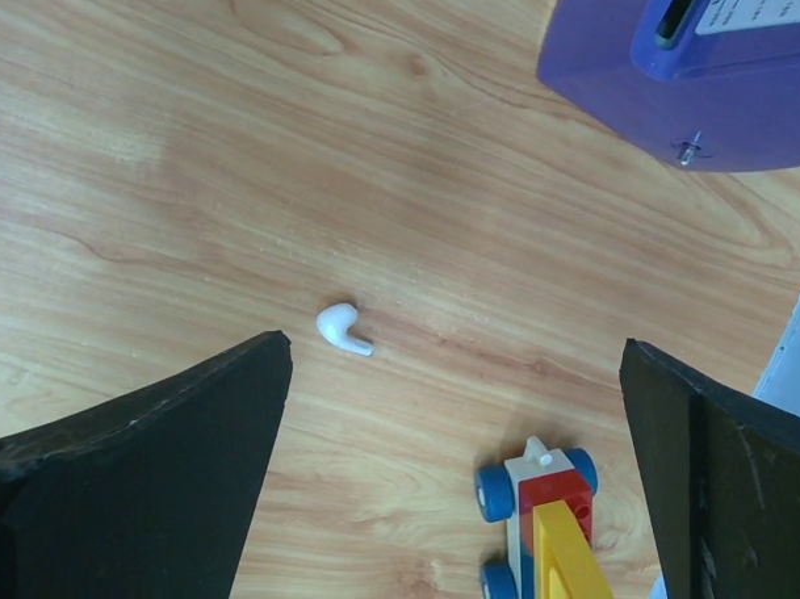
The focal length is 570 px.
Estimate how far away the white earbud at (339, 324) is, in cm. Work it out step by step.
Actual size: about 2.3 cm
Edge pixels: (331, 305), (352, 352)
Size in the image = sqrt((352 - 331)^2 + (352 - 305)^2) = 51 px
Depth = focal length * actual size / size in the image = 570 * 2.3 / 51 = 25.7 cm
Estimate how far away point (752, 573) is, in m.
0.078
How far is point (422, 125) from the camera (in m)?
0.248
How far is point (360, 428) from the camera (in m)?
0.278
